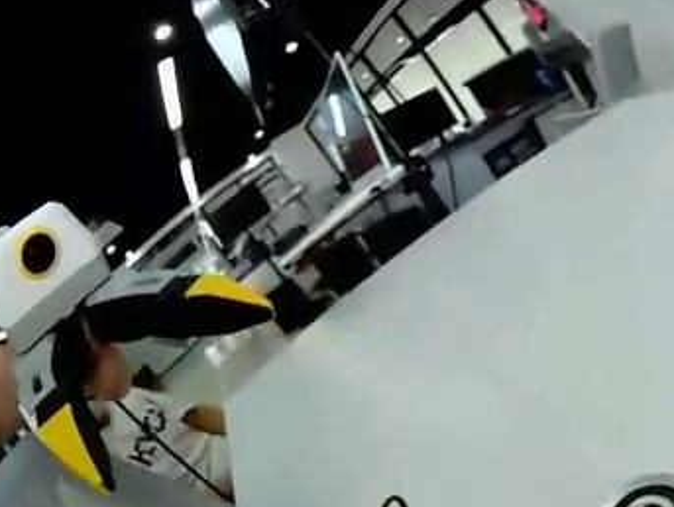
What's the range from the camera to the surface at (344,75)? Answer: Approximately 27.3 in
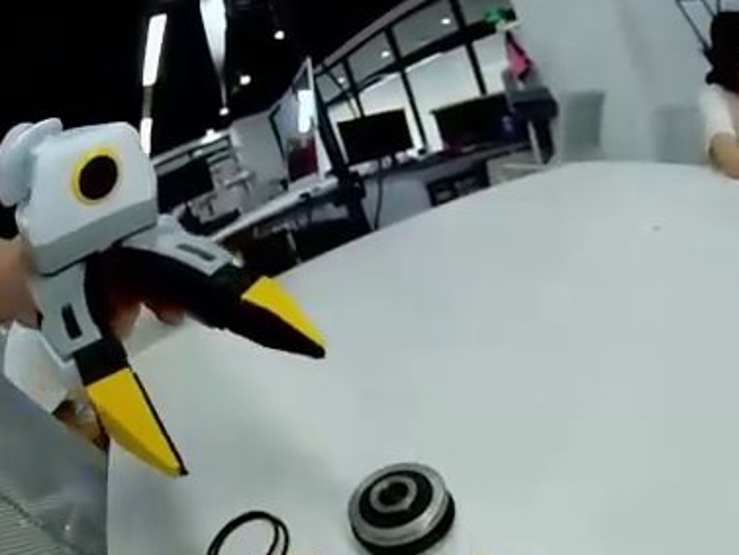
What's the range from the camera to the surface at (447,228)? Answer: Approximately 25.0 in
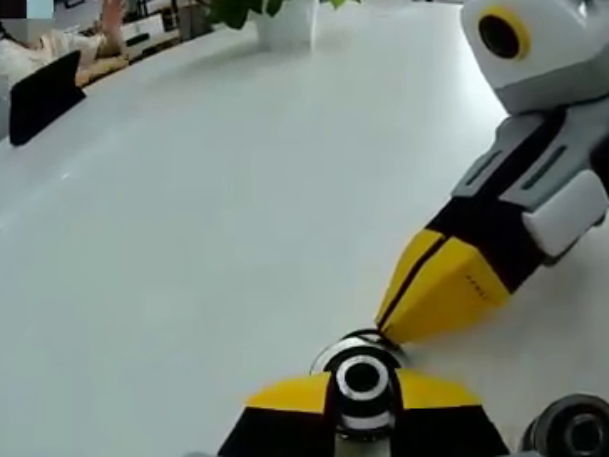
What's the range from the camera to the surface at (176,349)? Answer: Approximately 6.7 in
